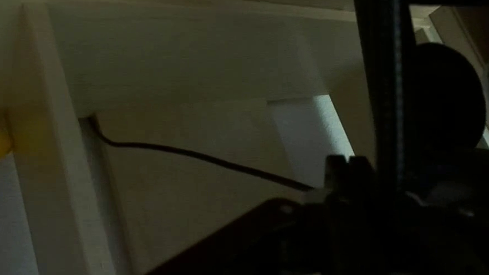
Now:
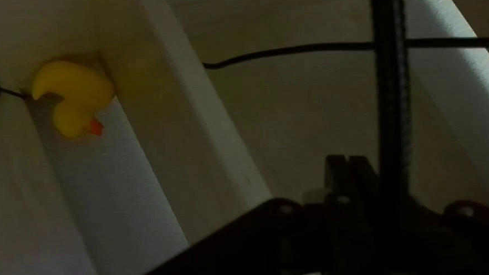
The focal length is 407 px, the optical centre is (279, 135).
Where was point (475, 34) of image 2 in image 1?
[353, 152]
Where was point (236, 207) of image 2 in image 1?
out of view
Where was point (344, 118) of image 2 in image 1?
[227, 204]
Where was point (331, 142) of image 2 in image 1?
[210, 224]
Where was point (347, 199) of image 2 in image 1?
on the gripper
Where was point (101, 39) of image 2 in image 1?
[11, 101]
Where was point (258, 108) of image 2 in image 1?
[150, 182]
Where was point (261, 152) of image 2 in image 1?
[142, 223]
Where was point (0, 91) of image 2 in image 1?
out of view
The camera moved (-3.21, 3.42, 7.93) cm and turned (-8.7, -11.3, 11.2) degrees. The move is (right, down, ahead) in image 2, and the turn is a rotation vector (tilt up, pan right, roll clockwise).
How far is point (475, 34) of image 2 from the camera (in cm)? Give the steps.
Match in image 1: (353, 152)
Lens distortion: small
Without the rotation = (353, 152) rotated by (8.7, 11.3, -11.2) degrees = (437, 65)
Shift in x = 437 - 475 = -38 px
Pixels from centre = 437 - 279 = 158 px
Depth = (focal length * move right - pixels from centre * move ahead) / shift = (407 * (-3.21) - 158 * 7.93) / (-38) = (-1306.47 - 1252.94) / (-38) = -2559.41 / (-38) = 67.4 cm
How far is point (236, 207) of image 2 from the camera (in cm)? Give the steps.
Match in image 1: out of view, so can't triangulate
Estimated depth ≈ 23.5 cm
